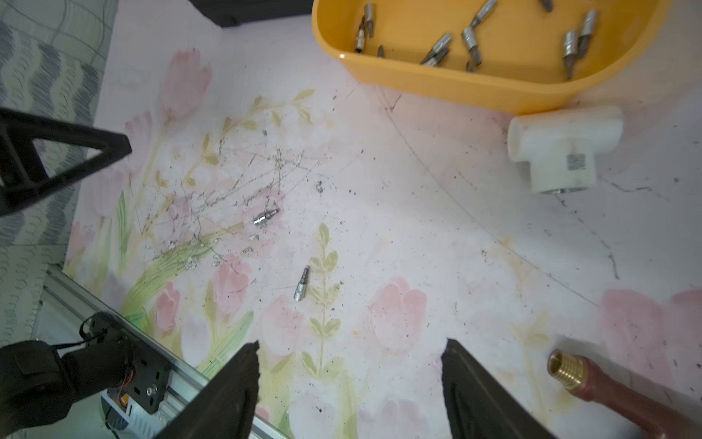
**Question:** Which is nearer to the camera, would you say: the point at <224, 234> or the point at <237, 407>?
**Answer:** The point at <237, 407>, I think.

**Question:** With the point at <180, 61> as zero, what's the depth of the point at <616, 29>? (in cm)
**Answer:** Looks like -21.4 centimetres.

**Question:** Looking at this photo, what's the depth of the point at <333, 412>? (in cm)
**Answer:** Looks like 26.0 centimetres.

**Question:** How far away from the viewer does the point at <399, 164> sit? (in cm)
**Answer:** 25.4 centimetres.

